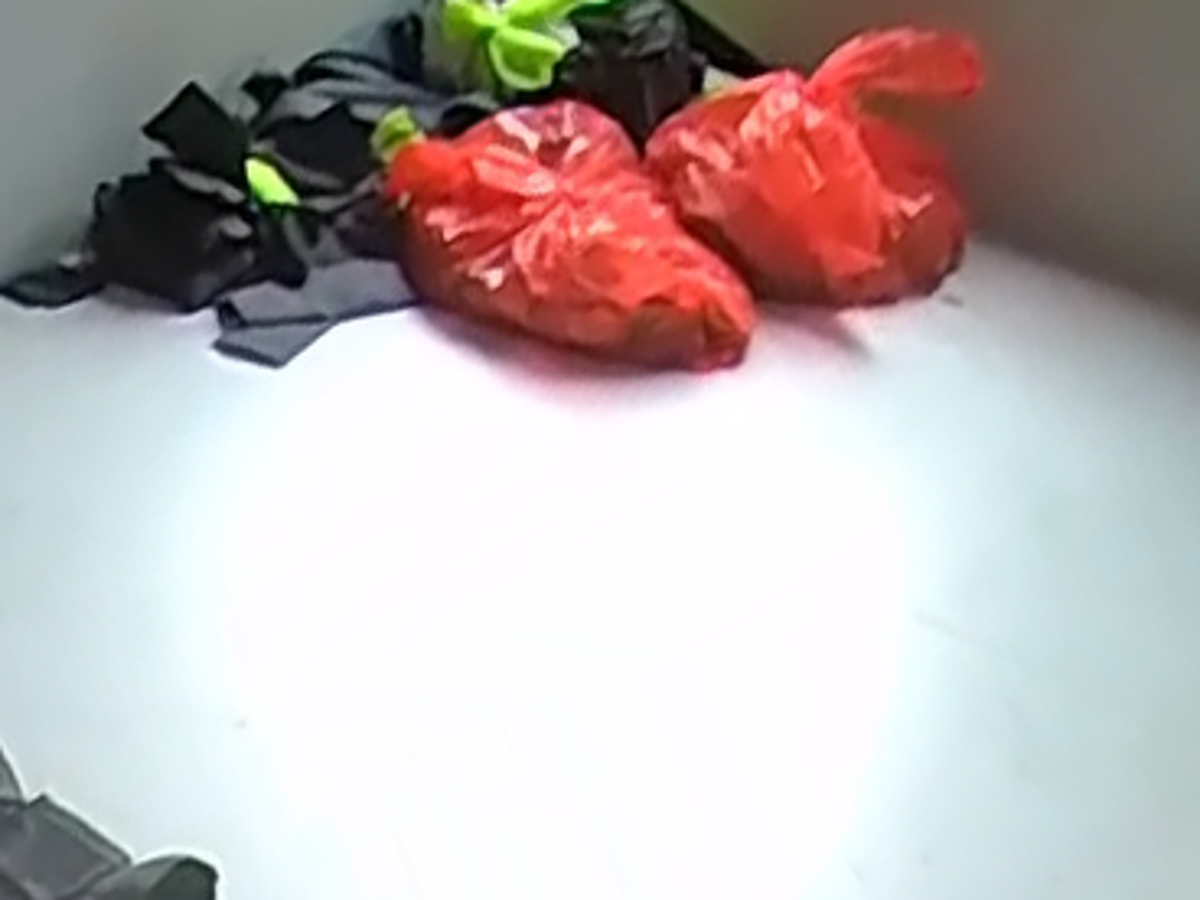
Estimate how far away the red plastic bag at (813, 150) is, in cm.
121.4
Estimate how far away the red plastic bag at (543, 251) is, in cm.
114.9
